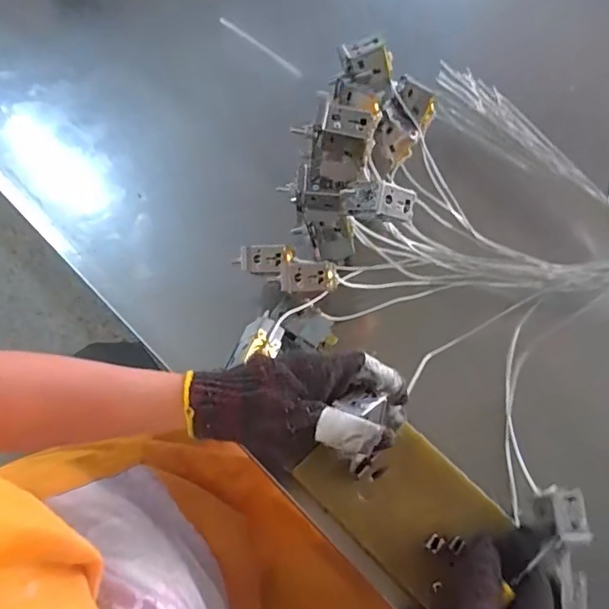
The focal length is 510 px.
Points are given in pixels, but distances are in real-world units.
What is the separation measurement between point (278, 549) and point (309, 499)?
16.2 centimetres

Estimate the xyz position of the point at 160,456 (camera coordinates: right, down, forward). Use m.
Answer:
(-0.149, 0.159, 0.533)

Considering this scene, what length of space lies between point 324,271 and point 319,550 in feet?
1.066

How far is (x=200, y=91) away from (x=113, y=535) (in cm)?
108.9

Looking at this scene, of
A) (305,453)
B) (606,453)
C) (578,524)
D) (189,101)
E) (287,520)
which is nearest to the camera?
(578,524)

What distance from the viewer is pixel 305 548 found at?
0.542m

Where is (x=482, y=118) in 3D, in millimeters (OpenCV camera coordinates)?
(197, -203, 572)

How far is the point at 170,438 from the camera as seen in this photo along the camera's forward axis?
1.798ft

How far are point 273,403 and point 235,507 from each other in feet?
0.873

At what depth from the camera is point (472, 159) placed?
56.9 centimetres

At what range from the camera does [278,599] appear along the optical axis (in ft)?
1.633

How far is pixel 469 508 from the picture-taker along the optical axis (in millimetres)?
387

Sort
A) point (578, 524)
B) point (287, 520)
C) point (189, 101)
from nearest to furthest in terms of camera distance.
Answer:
1. point (578, 524)
2. point (287, 520)
3. point (189, 101)

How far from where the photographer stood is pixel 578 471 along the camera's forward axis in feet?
1.642

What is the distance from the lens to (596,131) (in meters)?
1.559

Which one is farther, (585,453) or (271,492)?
(271,492)

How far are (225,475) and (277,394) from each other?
26.1 cm

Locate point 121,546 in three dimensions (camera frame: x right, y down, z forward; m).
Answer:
(-0.130, 0.173, 0.360)

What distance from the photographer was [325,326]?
1.485 ft

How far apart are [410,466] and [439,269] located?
0.635 feet

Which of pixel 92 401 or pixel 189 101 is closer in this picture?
pixel 92 401

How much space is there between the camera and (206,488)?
0.541m

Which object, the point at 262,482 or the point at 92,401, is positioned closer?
the point at 92,401
